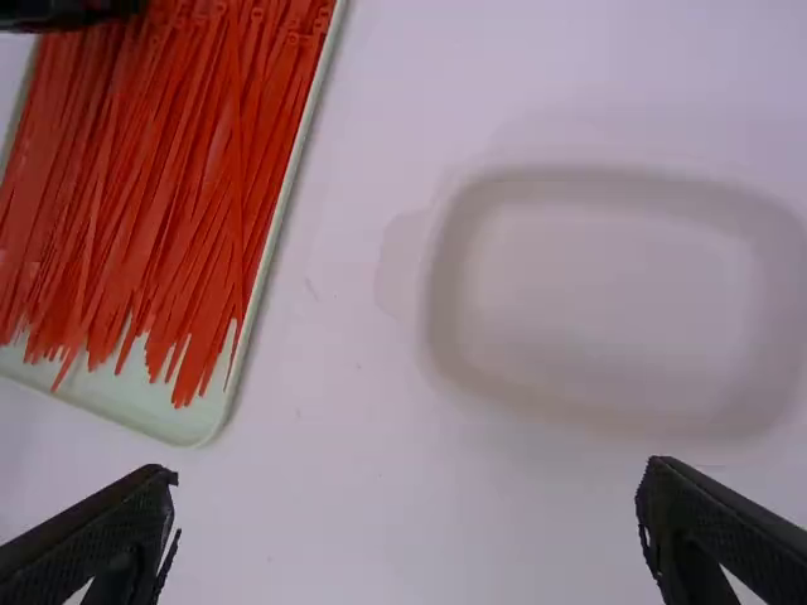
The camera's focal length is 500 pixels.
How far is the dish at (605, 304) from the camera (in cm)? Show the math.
Physical size ≈ 14.4 cm
Edge pixels: (598, 422), (636, 169)
Apparent size = sqrt((636 - 598)^2 + (422 - 169)^2) = 256 px
Depth = focal length * physical size / apparent size = 500 * 14.4 / 256 = 28.1 cm
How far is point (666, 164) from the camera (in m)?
0.280
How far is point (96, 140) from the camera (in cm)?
37.5
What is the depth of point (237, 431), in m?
0.331
